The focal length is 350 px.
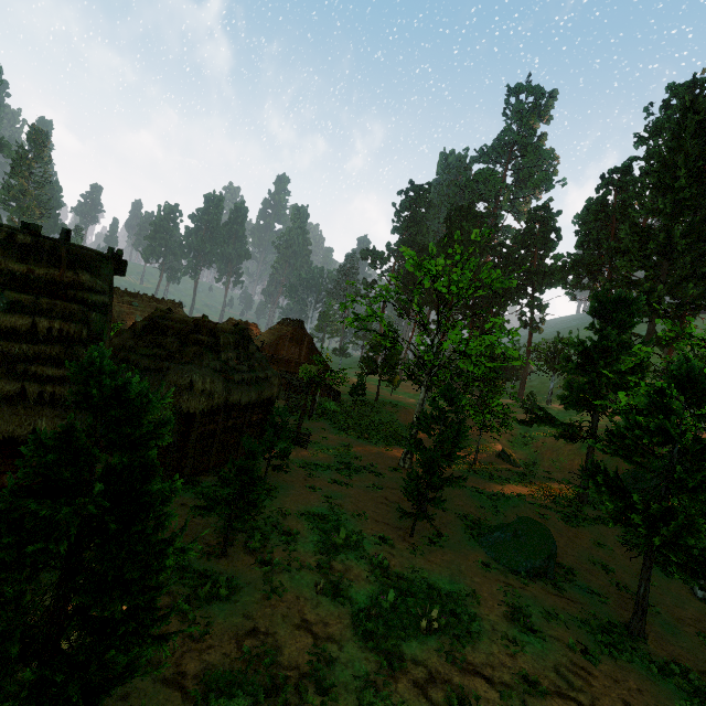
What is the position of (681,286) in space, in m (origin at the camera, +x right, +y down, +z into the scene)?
(32.34, -6.58, 34.78)

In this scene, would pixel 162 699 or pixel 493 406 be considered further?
pixel 493 406

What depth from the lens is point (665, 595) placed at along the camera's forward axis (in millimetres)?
13789

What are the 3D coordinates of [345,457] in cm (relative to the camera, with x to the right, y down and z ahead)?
(-45, 650, 2202)

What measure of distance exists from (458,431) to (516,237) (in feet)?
149

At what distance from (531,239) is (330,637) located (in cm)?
5484

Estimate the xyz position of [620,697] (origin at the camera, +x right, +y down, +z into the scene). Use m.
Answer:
(6.54, 8.43, 8.63)

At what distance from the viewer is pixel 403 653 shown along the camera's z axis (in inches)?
340

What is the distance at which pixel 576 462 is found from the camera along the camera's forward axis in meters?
28.9

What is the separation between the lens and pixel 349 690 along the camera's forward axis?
7.44m

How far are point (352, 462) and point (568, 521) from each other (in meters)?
11.8

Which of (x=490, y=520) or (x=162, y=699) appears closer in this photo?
(x=162, y=699)

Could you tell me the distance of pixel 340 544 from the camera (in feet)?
40.8

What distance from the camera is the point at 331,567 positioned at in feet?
37.0

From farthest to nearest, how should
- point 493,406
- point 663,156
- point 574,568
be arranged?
1. point 663,156
2. point 493,406
3. point 574,568

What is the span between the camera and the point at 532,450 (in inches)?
1253

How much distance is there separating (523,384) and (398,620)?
48.4 metres

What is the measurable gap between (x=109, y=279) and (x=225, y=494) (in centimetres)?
892

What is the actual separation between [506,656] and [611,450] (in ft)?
22.9

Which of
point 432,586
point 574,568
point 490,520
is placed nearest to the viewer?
point 432,586

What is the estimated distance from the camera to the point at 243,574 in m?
10.1

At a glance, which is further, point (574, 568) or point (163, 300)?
point (163, 300)

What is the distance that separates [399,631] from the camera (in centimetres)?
915
